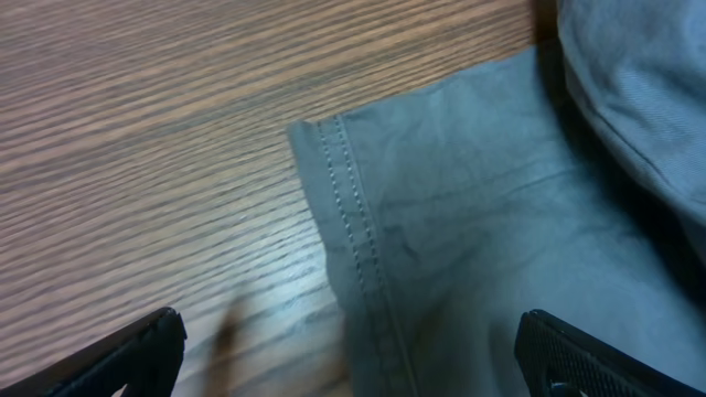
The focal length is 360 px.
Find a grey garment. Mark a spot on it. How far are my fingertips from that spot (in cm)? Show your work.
Where the fingertips would meet: at (348, 328), depth ≈ 9.5 cm
Grey garment: at (479, 210), depth ≈ 14.0 cm
Forward = object depth - fingertip depth = 14.0 - 9.5 = 4.5 cm
Right of the fingertips ≈ 5.1 cm
Down from the fingertips ≈ -3.0 cm
Distance = √(forward² + right² + down²) = √(4.5² + 5.1² + (-3.0)²) = 7.4 cm
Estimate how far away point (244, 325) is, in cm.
13.1
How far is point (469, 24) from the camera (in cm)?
16.5
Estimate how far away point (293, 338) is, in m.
0.13
